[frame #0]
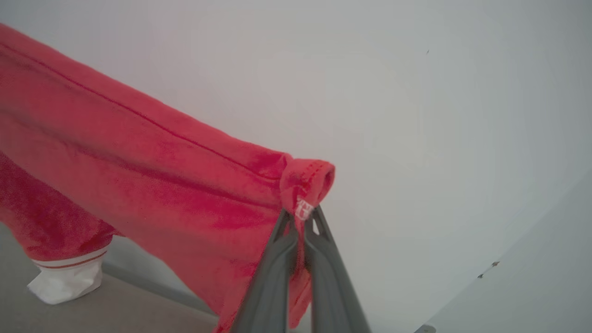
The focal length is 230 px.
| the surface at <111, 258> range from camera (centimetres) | 43 |
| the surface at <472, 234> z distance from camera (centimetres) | 32 |
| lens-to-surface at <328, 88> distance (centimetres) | 26 |
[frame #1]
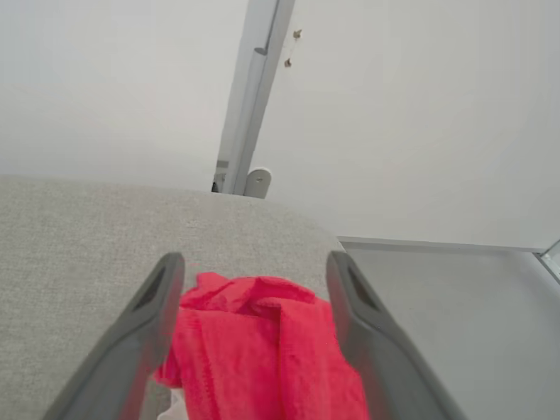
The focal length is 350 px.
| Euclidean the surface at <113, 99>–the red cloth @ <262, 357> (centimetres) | 37 |
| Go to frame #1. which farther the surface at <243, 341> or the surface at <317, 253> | surface at <317, 253> |
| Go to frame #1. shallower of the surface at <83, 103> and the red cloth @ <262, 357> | red cloth @ <262, 357> |
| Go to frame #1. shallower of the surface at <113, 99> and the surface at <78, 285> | surface at <78, 285> |
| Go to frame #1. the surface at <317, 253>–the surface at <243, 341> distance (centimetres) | 18 |
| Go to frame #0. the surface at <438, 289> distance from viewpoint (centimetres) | 39 |
